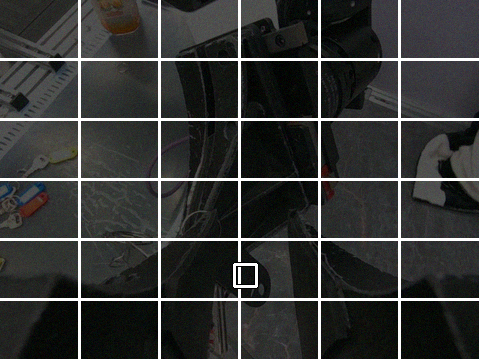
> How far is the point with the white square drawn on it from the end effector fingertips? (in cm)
3.6 cm
